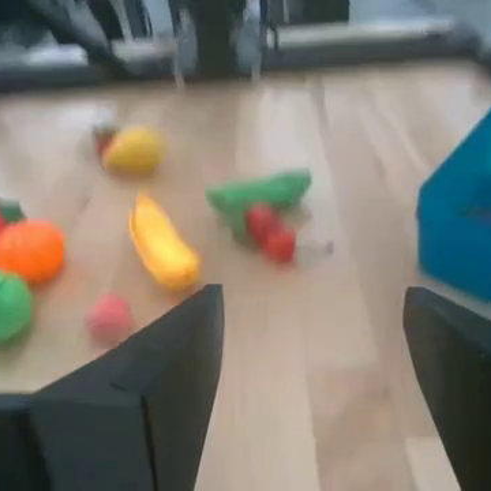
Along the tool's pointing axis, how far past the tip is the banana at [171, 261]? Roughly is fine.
190 millimetres

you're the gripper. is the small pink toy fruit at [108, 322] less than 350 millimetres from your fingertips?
yes

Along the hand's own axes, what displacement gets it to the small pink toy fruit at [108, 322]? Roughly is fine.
117 millimetres left, 94 millimetres down, 158 millimetres forward

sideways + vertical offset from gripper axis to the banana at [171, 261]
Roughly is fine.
80 millimetres left, 64 millimetres down

